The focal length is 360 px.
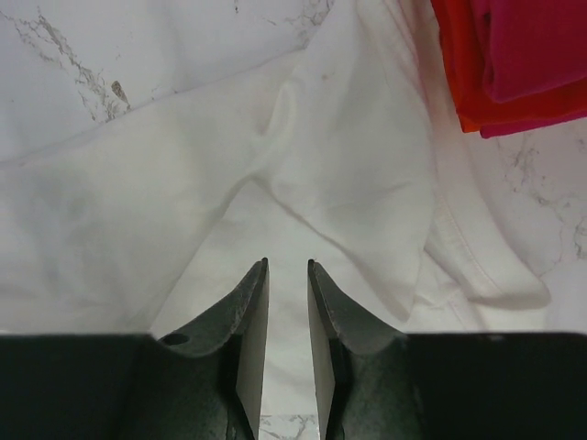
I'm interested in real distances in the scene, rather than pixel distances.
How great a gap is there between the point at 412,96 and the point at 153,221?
177 mm

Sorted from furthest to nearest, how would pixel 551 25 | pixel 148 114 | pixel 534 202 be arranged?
pixel 148 114 > pixel 534 202 > pixel 551 25

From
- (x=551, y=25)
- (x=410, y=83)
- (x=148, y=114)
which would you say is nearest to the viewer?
(x=551, y=25)

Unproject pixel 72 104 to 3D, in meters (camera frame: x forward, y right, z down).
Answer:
(0.239, -0.147, -0.079)

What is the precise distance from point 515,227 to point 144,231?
0.742 ft

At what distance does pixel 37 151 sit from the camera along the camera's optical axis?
25.3 cm

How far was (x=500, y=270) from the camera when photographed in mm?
195

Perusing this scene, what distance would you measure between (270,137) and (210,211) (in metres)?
0.06

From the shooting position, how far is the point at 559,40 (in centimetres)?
9.5

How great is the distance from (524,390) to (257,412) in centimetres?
9.1

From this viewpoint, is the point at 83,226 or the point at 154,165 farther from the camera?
the point at 83,226

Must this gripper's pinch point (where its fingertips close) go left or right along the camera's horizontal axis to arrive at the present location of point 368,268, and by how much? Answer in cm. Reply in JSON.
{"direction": "right", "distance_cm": 4.7}

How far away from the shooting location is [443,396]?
3.0cm

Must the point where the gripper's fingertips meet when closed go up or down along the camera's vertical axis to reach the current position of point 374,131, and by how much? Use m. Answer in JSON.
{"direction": "up", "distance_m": 0.068}

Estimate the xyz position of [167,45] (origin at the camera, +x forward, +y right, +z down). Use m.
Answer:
(0.216, -0.076, -0.107)

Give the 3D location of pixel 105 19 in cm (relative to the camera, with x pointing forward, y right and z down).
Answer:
(22.2, -11.7, -12.6)

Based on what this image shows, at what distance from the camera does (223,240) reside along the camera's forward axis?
23.1 centimetres

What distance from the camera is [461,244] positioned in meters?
0.20

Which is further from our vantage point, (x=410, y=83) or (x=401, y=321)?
(x=401, y=321)

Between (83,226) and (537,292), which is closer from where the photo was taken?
(537,292)

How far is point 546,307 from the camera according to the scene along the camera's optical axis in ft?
0.63

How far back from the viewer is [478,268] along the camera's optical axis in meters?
0.20

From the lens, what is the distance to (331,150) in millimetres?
204

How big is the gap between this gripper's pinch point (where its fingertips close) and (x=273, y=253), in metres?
0.08

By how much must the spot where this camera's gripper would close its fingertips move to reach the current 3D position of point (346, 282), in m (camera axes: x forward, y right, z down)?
(0.067, 0.035, 0.017)

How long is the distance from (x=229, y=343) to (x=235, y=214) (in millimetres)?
160

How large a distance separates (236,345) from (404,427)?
4.0 cm
